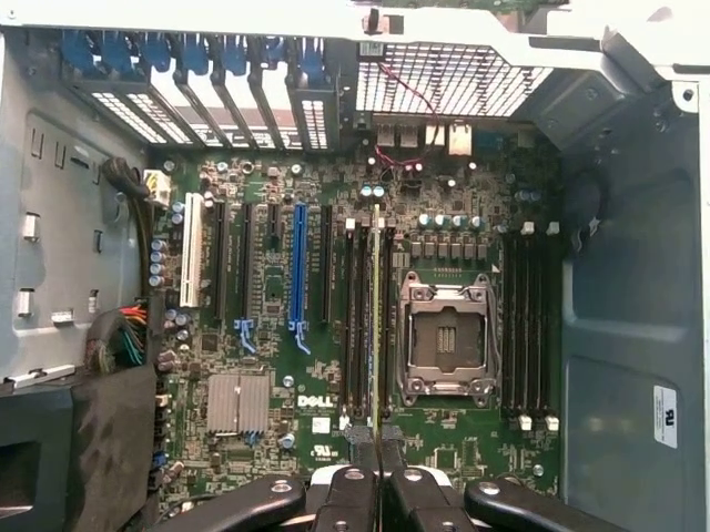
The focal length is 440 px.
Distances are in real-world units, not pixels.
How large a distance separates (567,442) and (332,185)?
269 mm

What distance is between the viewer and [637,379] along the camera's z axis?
255 millimetres

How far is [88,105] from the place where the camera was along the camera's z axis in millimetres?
259

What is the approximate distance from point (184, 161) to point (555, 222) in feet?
0.970

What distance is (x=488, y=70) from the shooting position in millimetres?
249

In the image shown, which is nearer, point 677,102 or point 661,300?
point 677,102

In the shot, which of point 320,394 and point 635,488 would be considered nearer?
point 635,488

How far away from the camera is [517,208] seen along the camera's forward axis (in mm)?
348

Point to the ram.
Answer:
(376, 320)

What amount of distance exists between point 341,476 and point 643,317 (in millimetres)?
231

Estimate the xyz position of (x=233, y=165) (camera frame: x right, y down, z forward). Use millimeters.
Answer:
(-95, -83, 345)

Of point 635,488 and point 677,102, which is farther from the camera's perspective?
point 635,488

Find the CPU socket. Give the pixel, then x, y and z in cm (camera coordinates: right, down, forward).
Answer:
[448, 339], at (7.3, 5.3, 33.8)

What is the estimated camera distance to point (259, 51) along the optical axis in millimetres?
230

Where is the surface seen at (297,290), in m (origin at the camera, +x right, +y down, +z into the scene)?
(-0.043, 0.015, 0.332)

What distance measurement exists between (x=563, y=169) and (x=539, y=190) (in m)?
0.025

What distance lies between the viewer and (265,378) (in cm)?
33.1

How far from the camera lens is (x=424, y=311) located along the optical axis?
33.6cm

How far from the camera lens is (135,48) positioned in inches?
9.02
